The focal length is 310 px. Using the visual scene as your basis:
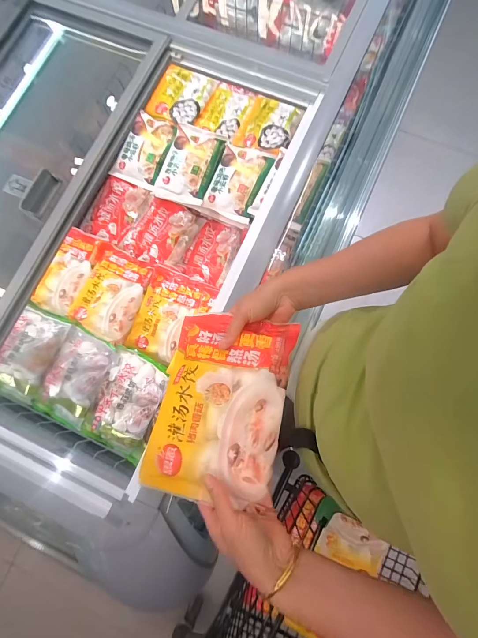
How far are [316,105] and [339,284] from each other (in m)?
0.394

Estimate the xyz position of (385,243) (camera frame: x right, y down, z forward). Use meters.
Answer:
(0.182, -0.093, 0.385)

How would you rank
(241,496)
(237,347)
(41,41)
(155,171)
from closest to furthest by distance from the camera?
(241,496) < (237,347) < (41,41) < (155,171)

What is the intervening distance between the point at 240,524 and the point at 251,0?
1.430 metres

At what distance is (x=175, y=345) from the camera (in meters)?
0.791

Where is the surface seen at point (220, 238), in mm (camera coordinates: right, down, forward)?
(-55, -245, 938)

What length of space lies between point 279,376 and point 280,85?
544mm

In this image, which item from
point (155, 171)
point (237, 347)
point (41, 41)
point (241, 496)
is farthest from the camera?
point (155, 171)

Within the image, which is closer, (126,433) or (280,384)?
(280,384)

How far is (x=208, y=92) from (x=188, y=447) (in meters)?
1.099

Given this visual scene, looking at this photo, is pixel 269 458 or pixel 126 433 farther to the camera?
pixel 126 433

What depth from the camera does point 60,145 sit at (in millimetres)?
1015

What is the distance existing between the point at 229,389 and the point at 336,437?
0.152 metres

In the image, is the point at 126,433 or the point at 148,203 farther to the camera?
the point at 148,203

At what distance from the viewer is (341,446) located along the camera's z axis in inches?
11.27

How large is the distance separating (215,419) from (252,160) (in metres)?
0.796

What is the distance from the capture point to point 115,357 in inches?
30.49

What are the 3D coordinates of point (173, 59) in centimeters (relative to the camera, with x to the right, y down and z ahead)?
(-13.0, -51.3, 61.2)

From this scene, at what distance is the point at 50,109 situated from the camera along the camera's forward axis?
899mm

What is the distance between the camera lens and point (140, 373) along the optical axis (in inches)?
29.57

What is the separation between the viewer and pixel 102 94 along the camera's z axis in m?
0.902

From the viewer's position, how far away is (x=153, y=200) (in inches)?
38.22

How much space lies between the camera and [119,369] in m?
0.765
